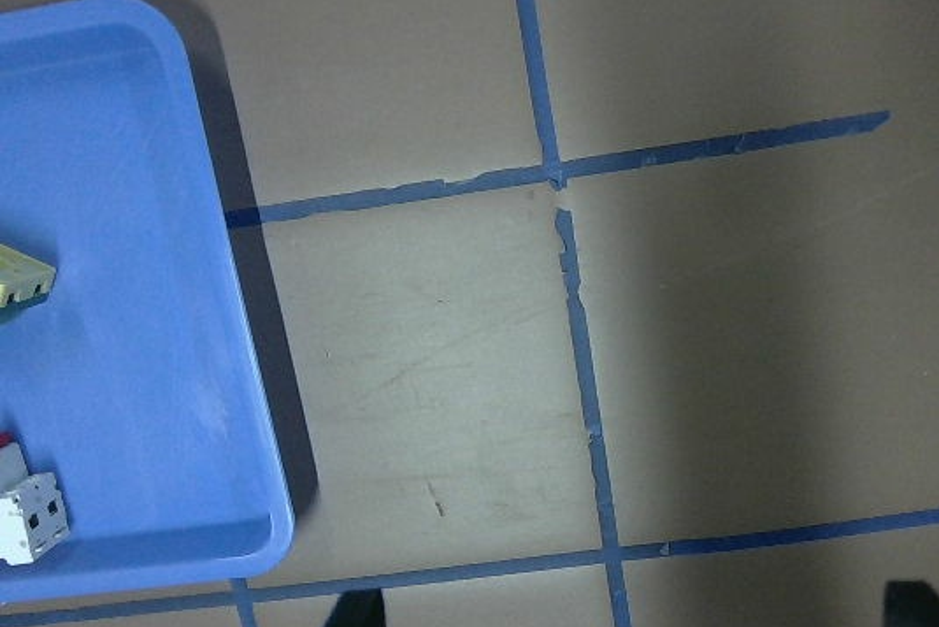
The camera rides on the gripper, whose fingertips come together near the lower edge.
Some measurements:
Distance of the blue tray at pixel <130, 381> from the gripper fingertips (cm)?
43.3 cm
